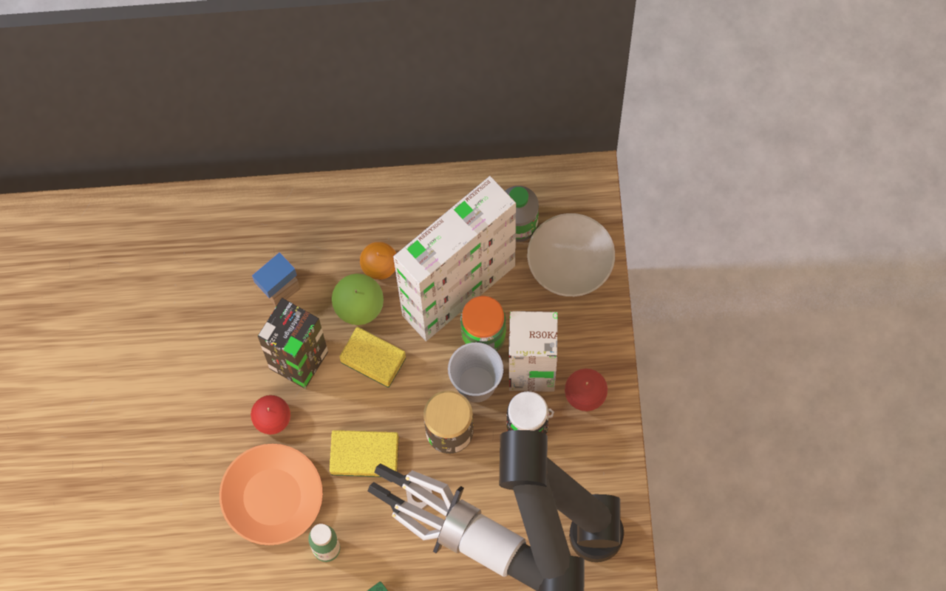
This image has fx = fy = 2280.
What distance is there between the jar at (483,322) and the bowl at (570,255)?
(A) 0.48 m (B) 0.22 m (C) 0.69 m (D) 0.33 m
(B)
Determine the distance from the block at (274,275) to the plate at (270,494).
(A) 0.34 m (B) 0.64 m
(A)
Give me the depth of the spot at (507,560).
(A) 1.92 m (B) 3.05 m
(B)
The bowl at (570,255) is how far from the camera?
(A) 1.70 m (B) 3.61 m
(B)
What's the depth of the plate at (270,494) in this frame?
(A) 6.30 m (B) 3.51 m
(B)
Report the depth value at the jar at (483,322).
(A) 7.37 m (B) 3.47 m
(B)
